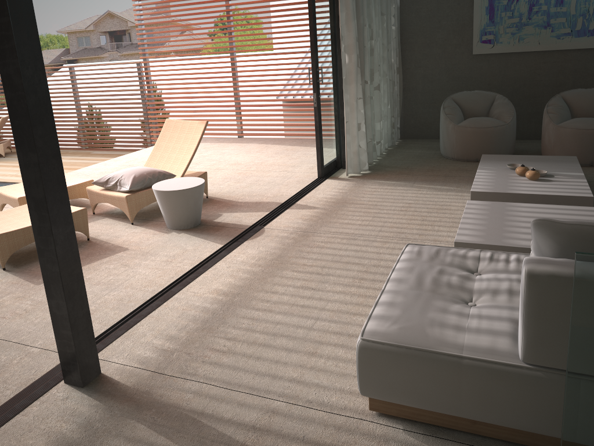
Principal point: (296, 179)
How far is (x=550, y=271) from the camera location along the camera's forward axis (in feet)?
5.57

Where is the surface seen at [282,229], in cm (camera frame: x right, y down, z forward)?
(-13, 42, 442)

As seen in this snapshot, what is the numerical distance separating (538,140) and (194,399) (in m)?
6.44

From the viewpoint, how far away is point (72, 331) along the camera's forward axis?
2384mm

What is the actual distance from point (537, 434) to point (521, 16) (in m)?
6.33

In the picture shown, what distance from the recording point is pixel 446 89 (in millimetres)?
7595

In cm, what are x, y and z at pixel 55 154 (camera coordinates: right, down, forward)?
(-106, -11, 226)

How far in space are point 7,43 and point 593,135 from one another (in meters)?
5.65

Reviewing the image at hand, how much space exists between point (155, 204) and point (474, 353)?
421cm

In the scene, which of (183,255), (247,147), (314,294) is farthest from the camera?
(247,147)

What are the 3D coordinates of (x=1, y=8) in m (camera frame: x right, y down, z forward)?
(-1.17, -0.68, 2.03)

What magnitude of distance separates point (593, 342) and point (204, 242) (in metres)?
3.36

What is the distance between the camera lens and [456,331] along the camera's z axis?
6.63 ft

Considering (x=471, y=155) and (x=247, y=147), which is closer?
(x=471, y=155)

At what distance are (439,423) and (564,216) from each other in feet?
6.94

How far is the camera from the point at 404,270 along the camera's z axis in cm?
254

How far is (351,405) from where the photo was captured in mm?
2214

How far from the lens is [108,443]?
6.86ft

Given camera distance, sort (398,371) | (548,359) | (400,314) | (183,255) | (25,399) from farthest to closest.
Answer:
(183,255), (25,399), (400,314), (398,371), (548,359)

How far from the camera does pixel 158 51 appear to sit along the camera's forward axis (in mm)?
9460

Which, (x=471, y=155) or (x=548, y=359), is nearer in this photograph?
(x=548, y=359)

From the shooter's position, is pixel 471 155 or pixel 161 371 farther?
pixel 471 155

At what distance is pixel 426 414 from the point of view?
2052mm
